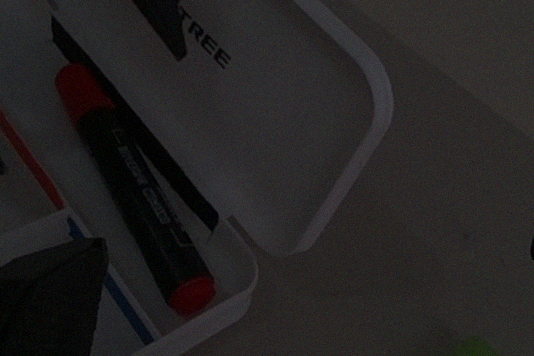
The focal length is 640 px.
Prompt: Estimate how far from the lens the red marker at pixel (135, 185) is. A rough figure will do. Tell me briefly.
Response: Looks like 0.23 m.

